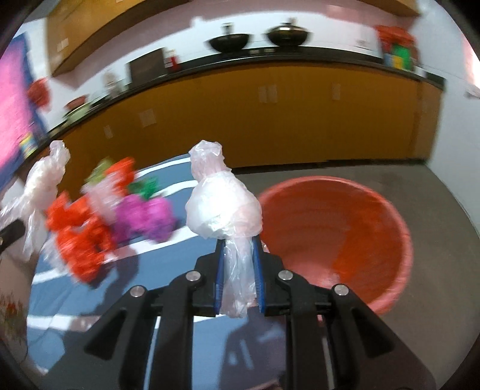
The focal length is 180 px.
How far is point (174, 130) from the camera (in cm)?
108.8
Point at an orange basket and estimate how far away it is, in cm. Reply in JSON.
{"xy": [332, 230], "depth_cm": 38.7}
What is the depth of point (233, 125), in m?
1.055
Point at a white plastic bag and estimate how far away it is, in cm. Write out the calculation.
Location: (220, 207)
Edges: (191, 230), (261, 226)
Span in pixels = sqrt((261 - 191)^2 + (230 - 226)^2) = 70 px
Physical span ≈ 4.7 cm
Depth = focal length * physical span / span in pixels = 180 * 4.7 / 70 = 12.1 cm
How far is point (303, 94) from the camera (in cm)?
88.9
